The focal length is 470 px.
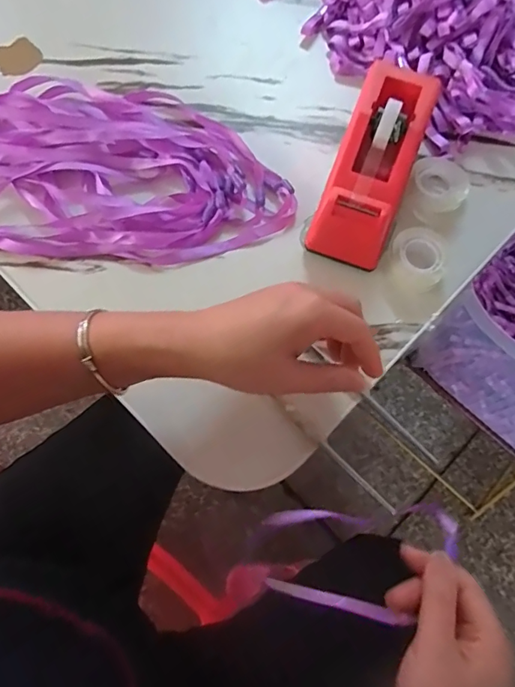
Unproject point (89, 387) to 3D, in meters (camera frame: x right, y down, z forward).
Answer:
(-0.102, 0.026, 0.286)

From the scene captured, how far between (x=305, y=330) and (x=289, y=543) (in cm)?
85.8

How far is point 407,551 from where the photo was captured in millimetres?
306

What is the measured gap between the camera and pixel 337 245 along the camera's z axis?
0.36 metres

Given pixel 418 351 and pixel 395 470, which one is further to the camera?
pixel 395 470

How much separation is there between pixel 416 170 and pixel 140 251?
0.802ft

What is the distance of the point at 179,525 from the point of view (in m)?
1.00

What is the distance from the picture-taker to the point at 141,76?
1.489 ft

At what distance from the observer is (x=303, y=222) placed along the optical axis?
403 mm

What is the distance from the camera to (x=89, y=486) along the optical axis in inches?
18.56

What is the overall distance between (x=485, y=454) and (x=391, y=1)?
94.7 centimetres

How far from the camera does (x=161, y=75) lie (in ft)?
1.49

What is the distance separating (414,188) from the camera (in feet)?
1.33

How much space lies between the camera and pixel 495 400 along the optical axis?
727mm

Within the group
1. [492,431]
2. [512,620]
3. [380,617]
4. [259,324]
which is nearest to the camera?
[259,324]

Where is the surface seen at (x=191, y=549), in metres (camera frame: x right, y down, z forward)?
(-0.139, 0.431, 0.983)

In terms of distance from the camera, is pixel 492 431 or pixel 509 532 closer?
pixel 492 431

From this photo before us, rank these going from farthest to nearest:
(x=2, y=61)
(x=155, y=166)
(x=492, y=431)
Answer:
1. (x=492, y=431)
2. (x=2, y=61)
3. (x=155, y=166)

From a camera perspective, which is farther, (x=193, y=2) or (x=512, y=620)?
(x=512, y=620)

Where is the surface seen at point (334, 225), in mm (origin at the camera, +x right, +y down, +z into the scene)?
(56, -86, 345)

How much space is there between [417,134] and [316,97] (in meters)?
0.14

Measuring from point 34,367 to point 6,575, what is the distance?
0.25 m

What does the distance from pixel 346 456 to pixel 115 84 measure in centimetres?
84.7
